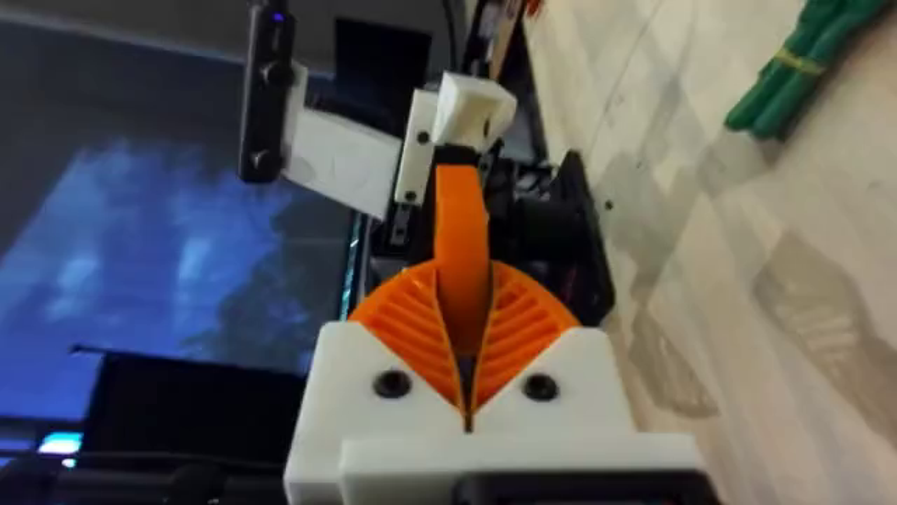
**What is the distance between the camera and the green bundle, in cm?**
Approx. 23.8 centimeters

